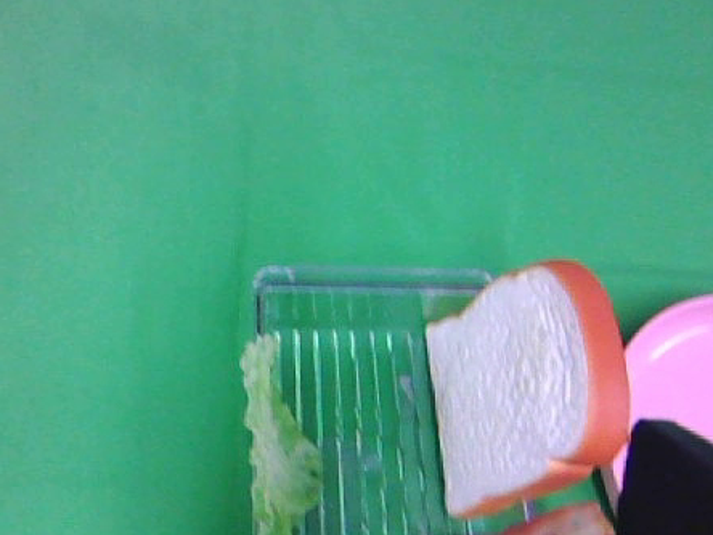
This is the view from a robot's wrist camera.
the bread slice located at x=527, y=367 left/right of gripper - right
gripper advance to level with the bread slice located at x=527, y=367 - 21.5 centimetres
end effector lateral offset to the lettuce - left 0.5 centimetres
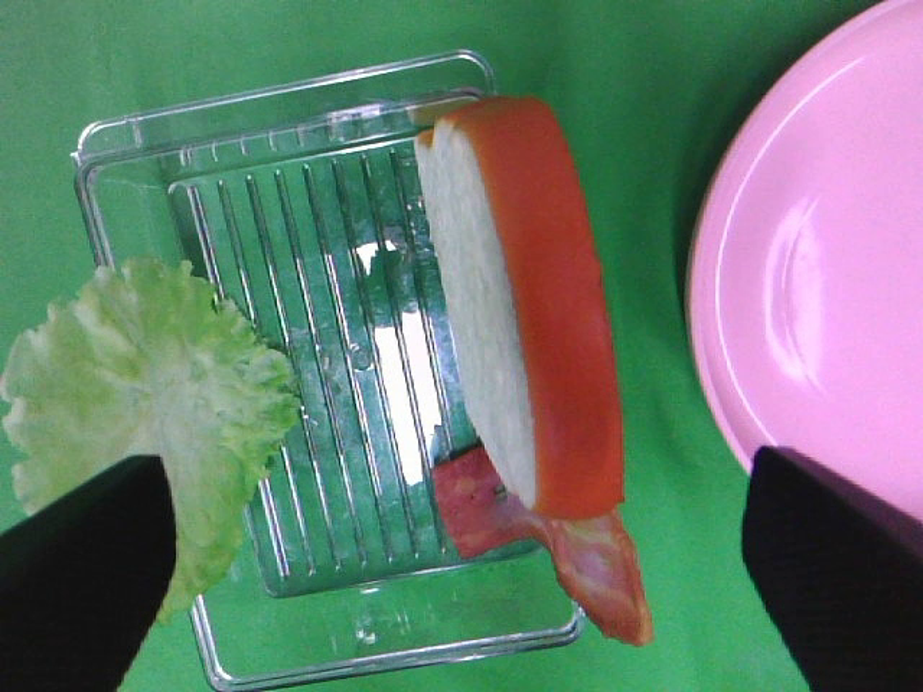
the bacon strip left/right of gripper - right
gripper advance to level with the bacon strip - 6.5 centimetres
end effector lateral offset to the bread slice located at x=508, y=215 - right 1.0 centimetres
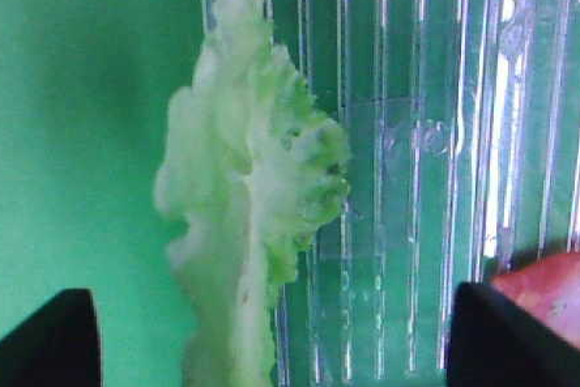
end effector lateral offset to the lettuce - left 0.8 centimetres
